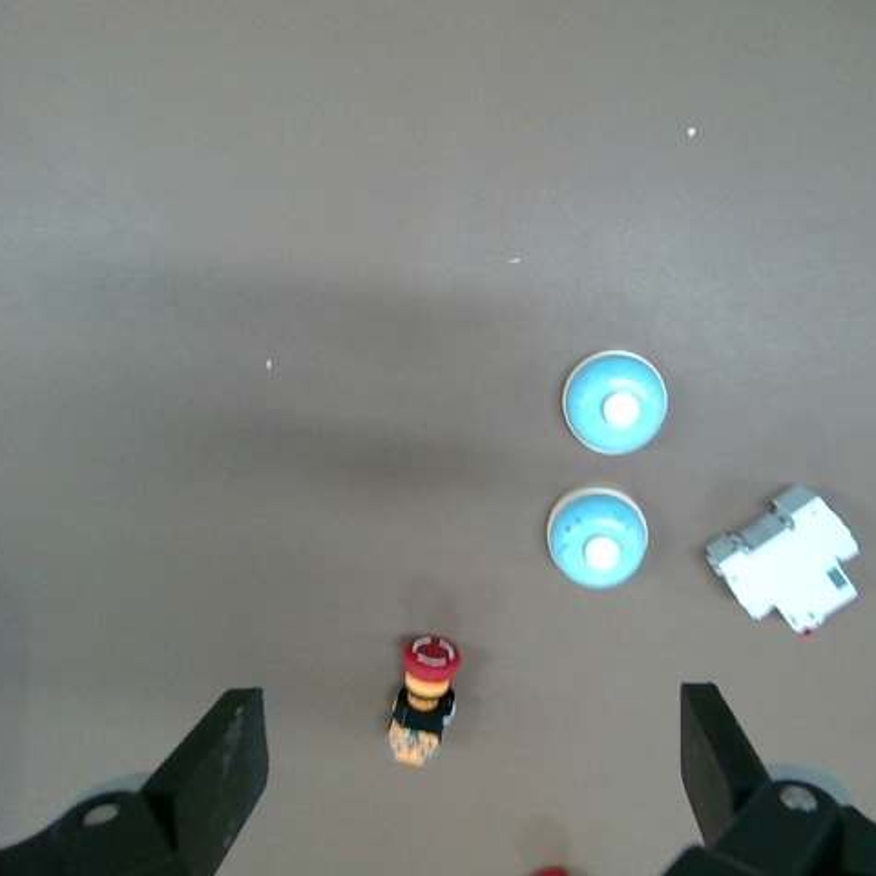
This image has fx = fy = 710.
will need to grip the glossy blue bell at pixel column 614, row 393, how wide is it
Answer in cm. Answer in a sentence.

That'd be about 6.3 cm.

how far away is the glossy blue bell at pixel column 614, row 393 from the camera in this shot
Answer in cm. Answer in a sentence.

It's roughly 41.9 cm from the lens.

